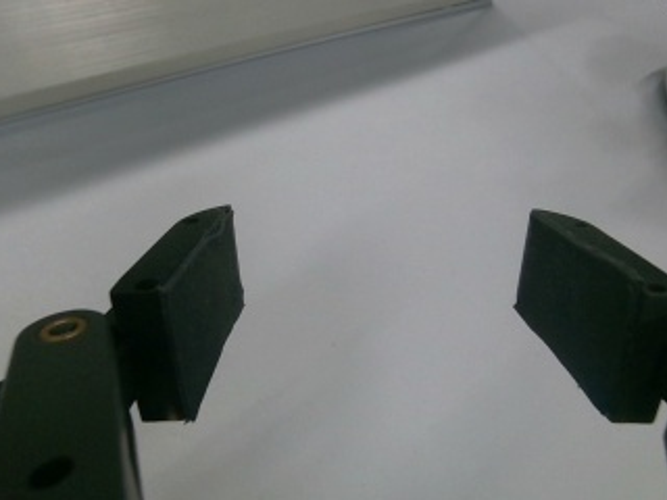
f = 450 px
1. I'd like to know the distance between the surface at (492, 184) and the surface at (647, 430).
Just about 0.141 m.
2. If I drew a straight line from the surface at (643, 373) to the surface at (190, 128), how long would it be?
That's roughly 0.209 m.
3. Along the viewing direction, how far away is the surface at (643, 373)?
Somewhere near 0.077 m.
4. For this image, determine the depth of the surface at (311, 367).
I'd say 0.175 m.
5. depth of the surface at (492, 184)
Close to 0.254 m.
6. Does the surface at (534, 286) fall at a range of less than 0.053 m from the camera? (yes/no)
No
